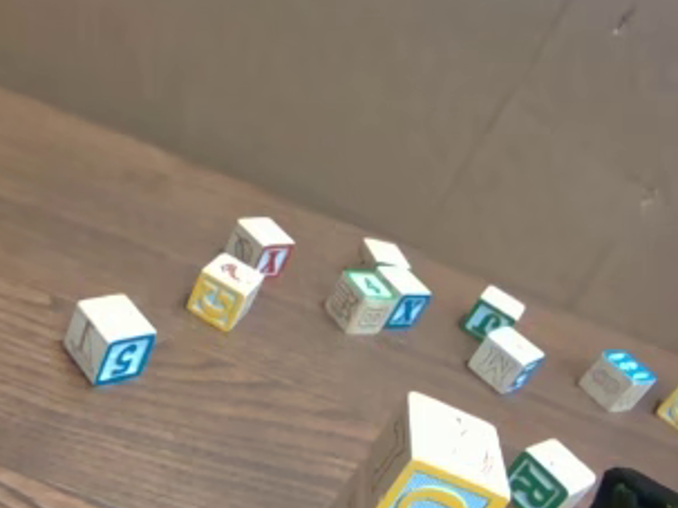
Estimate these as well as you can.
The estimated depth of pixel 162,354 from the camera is 0.38m.
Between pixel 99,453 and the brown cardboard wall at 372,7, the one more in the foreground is pixel 99,453.
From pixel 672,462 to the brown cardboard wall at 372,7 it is 0.39m.
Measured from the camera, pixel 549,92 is 0.61m away.
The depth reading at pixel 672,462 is 0.54m.
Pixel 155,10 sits 0.58m from the camera.
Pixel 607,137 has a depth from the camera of 0.63m.
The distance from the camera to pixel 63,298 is 0.38m.
